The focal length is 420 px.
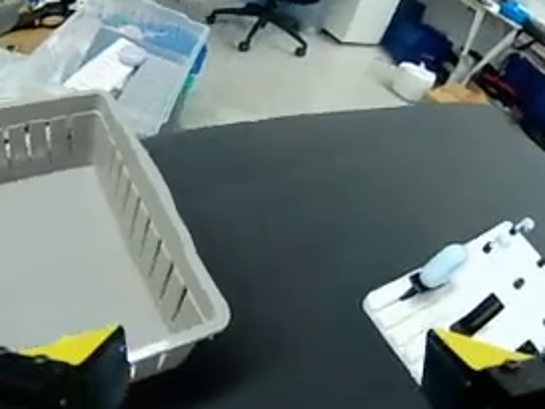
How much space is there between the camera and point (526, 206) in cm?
58.5

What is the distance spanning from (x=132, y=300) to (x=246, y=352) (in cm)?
9.6

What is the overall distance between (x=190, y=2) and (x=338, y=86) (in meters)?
1.26

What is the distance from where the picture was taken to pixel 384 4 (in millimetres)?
2738

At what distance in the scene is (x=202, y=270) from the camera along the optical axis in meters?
0.25

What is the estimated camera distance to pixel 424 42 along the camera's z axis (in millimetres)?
2833

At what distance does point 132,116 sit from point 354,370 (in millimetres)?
481

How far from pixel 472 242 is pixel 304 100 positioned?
1802mm

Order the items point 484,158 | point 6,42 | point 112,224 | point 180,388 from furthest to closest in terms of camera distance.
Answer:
1. point 6,42
2. point 484,158
3. point 112,224
4. point 180,388

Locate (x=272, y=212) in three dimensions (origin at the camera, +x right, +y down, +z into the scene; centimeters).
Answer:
(0.0, 0.8, 42.1)

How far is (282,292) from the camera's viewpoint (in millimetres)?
357

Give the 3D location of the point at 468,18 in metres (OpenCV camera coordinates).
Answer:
(1.605, -1.502, 2.942)

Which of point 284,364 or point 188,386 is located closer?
point 188,386

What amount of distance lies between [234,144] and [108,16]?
0.52 m

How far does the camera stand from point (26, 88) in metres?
0.60

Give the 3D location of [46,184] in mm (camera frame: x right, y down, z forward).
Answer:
(-212, -16, 356)

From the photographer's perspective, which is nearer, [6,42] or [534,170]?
[534,170]

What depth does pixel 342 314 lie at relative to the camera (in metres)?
0.36

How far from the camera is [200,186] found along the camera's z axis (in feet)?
1.36

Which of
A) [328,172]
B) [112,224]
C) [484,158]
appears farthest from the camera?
[484,158]

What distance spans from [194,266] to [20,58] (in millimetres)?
779

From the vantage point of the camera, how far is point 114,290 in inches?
12.13

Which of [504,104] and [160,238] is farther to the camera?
[504,104]
